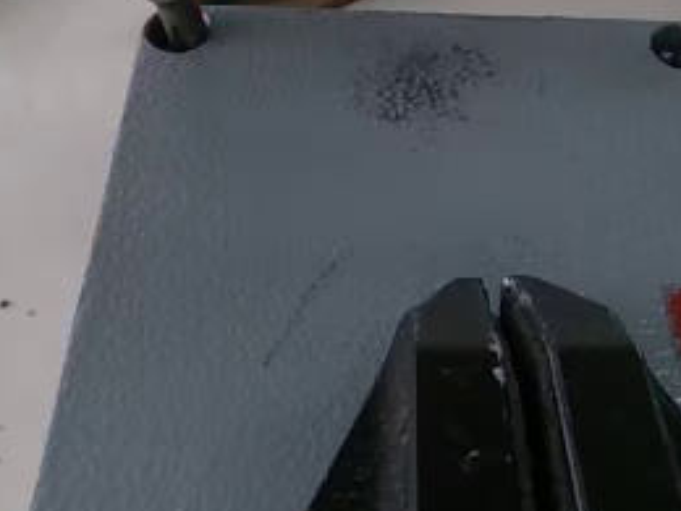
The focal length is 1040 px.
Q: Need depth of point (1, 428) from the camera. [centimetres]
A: The z-distance from the camera to point (1, 428) is 16.2 centimetres.
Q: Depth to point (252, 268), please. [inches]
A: In this image, the depth of point (252, 268) is roughly 4.3 inches.
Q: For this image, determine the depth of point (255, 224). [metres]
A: The distance from the camera to point (255, 224) is 0.111 metres.
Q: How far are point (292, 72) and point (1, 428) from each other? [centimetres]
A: A string stretched from point (292, 72) to point (1, 428) would measure 7.6 centimetres.
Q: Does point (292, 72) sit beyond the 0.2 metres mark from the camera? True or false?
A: false
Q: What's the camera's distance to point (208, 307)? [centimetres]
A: The camera is separated from point (208, 307) by 10.6 centimetres.
